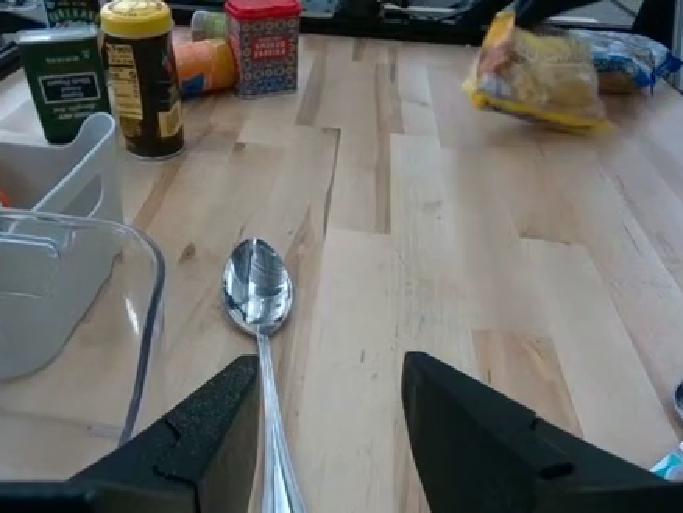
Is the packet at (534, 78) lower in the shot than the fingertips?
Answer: No
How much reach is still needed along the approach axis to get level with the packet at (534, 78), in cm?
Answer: 38.0 centimeters
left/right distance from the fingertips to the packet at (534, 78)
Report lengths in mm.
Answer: Right: 206 millimeters
